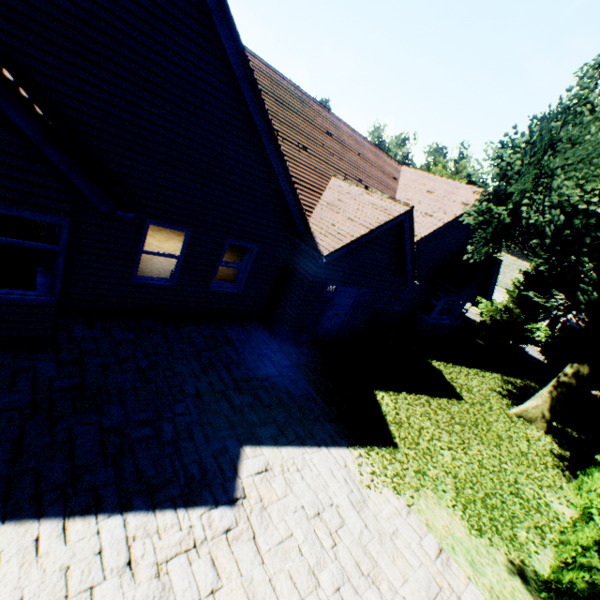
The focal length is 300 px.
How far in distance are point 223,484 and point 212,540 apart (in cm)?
81

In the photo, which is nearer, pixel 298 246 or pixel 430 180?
pixel 298 246

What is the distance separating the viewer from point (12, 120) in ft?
12.2

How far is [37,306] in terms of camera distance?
17.7 ft

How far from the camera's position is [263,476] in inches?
207

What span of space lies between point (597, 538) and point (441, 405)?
536cm

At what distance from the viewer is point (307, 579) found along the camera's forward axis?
414 cm

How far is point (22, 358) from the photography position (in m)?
5.32

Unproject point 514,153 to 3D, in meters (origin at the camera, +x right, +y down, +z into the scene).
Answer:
(8.04, -5.51, 11.26)

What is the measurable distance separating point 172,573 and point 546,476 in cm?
1068

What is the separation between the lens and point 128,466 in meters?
4.48

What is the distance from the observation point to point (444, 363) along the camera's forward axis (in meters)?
14.2

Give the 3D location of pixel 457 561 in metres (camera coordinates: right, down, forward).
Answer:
(2.80, 4.66, 5.35)

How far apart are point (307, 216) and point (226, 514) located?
7.76 meters

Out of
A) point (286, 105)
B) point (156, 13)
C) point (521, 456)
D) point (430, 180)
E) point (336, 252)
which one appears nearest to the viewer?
point (156, 13)

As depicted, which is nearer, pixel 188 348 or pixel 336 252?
pixel 188 348

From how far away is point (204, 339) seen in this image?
8.07 meters

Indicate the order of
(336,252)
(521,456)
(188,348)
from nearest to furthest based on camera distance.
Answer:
(188,348)
(336,252)
(521,456)

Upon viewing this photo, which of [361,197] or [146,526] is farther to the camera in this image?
[361,197]

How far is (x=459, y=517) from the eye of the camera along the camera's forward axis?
20.5 feet

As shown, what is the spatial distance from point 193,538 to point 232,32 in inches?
322

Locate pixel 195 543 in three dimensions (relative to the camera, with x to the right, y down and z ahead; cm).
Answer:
(-139, 323, 398)

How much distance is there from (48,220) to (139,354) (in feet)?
10.1
